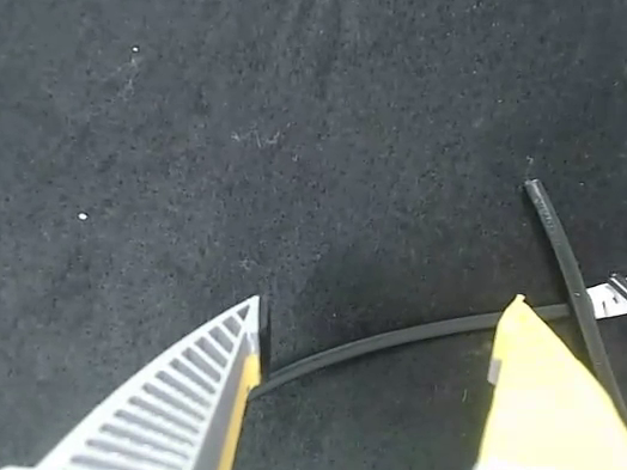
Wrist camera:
What's the spatial distance between the surface at <259, 221> and the surface at <225, 2>? -> 6.5 cm
The surface at <310, 178> — depth? -> 16.1 cm
What's the distance from my viewpoint to the surface at <259, 221>? -> 16.0 cm
